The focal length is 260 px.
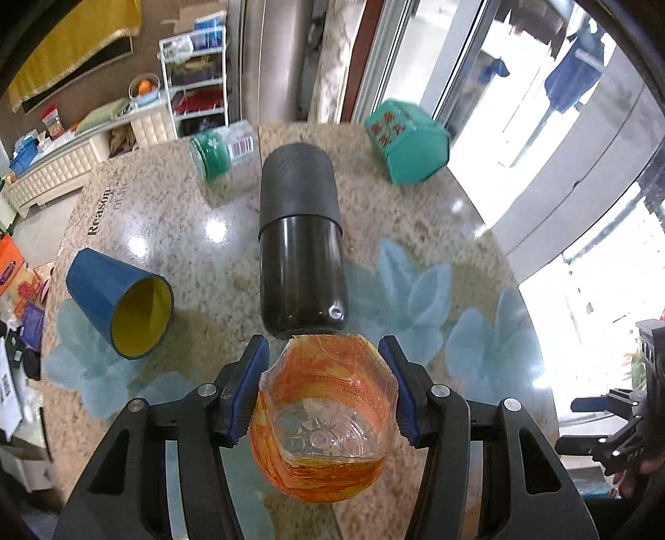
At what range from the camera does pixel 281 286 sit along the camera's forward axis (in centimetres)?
17.5

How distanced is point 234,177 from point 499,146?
2.372 meters

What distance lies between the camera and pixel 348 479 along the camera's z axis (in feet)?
0.202

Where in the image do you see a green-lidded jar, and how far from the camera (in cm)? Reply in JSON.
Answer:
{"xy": [222, 151], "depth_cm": 24.8}

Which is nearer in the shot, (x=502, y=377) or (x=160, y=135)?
(x=502, y=377)

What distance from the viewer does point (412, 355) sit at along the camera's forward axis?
224 millimetres

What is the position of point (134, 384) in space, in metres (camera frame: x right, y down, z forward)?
(-0.174, 0.097, 0.168)

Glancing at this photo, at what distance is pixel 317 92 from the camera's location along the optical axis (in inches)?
40.43

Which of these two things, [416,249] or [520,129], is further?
[520,129]

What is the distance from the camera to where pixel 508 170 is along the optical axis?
5.862 feet

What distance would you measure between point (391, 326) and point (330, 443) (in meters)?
0.182

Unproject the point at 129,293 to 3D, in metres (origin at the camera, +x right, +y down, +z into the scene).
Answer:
(-0.166, 0.014, 0.167)

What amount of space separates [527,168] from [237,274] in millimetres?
2527

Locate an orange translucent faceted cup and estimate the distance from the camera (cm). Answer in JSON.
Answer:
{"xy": [326, 419], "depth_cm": 6.8}

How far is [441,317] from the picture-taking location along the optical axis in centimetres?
24.8

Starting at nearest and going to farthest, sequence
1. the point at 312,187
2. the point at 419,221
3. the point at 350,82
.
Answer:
the point at 312,187, the point at 419,221, the point at 350,82

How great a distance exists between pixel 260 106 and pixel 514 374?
1.451m

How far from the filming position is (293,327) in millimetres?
170

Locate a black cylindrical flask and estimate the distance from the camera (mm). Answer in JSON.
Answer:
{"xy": [299, 244], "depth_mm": 182}

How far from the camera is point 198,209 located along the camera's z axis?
0.264 meters

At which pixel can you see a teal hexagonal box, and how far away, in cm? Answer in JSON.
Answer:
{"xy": [407, 141], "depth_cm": 26.8}
